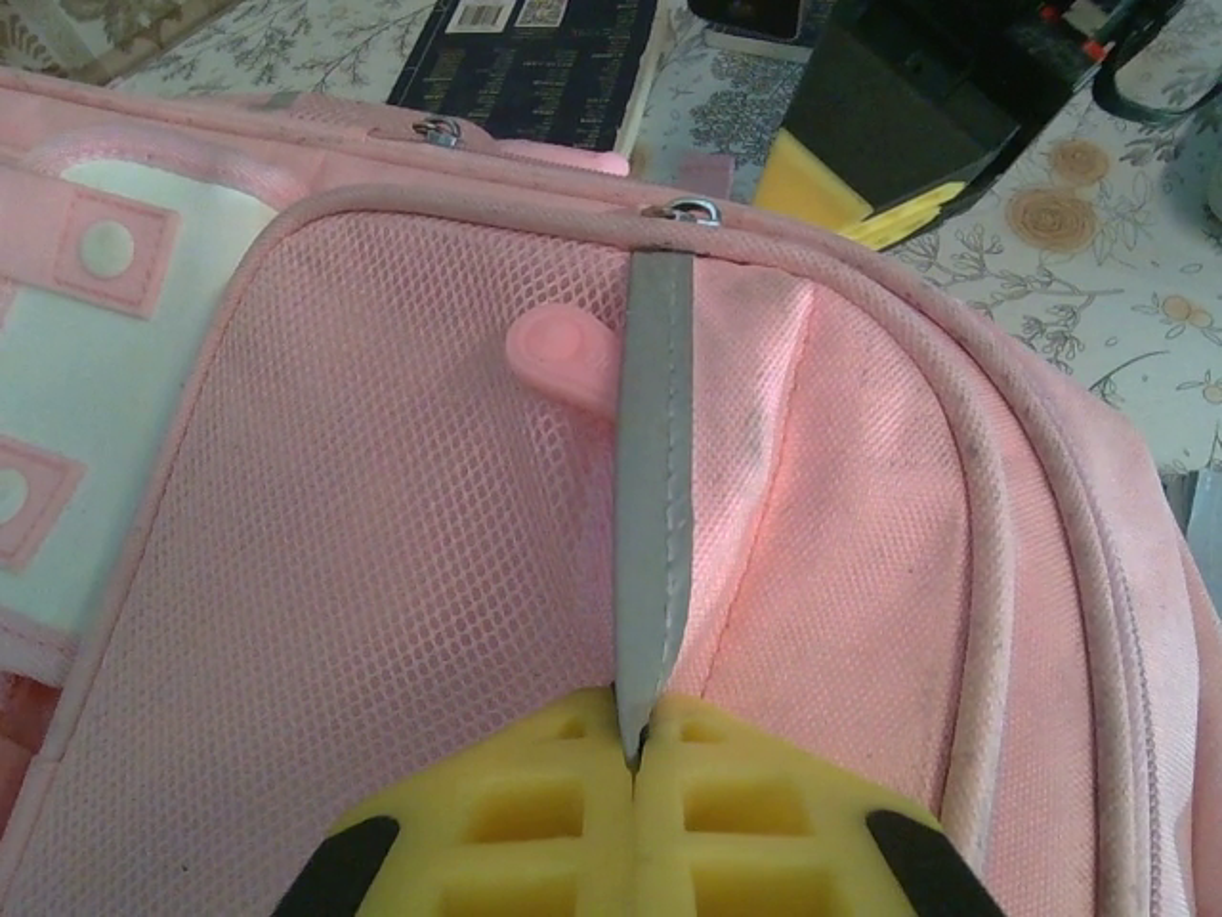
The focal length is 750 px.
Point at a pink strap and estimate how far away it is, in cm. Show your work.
Pixel: (83, 243)
Edge pixels: (61, 293), (91, 189)
Span in the image = √((91 - 61)² + (293 - 189)²) = 108 px
Actual span ≈ 2.3 cm
Depth = focal length · actual span / span in the image = 750 · 2.3 / 108 = 16.0 cm
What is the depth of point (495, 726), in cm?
11.0
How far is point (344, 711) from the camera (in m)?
0.115
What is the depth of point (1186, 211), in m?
0.334
